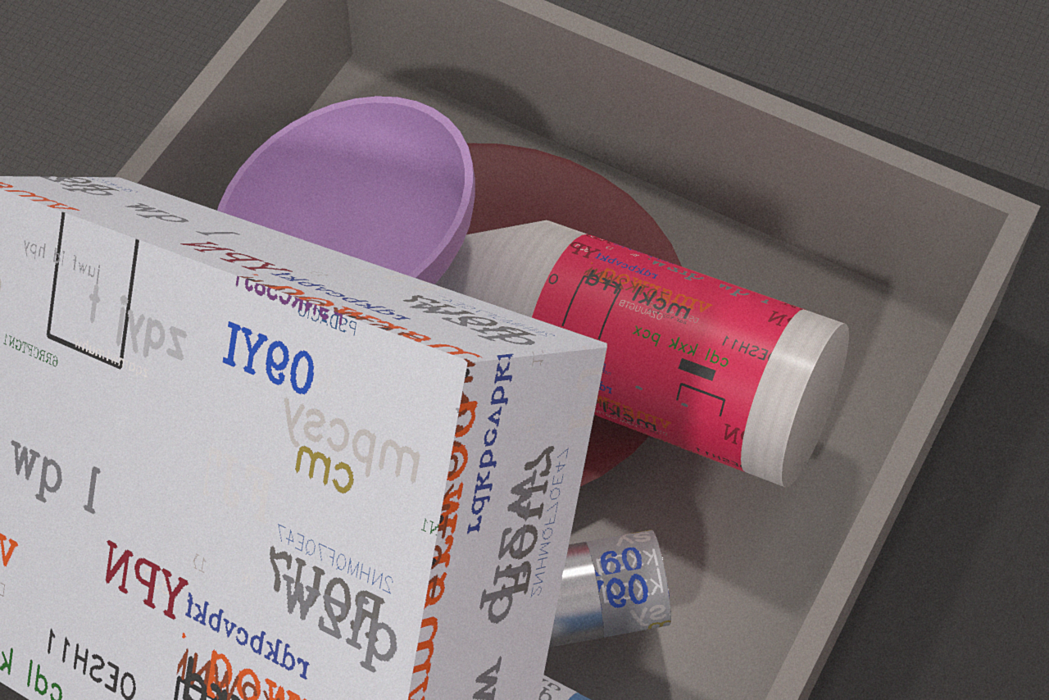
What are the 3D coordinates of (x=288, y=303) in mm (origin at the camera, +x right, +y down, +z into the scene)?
(-60, -12, 475)

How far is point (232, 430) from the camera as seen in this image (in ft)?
1.610

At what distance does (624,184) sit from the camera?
2.518ft

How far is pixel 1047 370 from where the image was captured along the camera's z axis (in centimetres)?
72.6

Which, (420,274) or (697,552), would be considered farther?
(697,552)

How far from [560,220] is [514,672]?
0.938 feet

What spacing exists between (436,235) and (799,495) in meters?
0.165

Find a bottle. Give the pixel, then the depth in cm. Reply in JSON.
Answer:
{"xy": [671, 343], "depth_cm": 63.5}

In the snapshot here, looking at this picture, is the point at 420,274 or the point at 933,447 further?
the point at 933,447

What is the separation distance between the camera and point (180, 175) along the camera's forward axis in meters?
0.705

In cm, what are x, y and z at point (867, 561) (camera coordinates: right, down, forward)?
(11.3, 7.0, 61.5)

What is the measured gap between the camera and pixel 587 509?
27.12 inches

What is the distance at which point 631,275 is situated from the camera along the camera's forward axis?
2.131ft

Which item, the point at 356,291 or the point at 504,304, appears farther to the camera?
the point at 504,304

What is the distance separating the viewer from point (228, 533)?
0.494 meters

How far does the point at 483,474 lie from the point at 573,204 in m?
0.301

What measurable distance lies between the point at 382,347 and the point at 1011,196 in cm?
31.1

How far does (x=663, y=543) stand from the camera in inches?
26.85
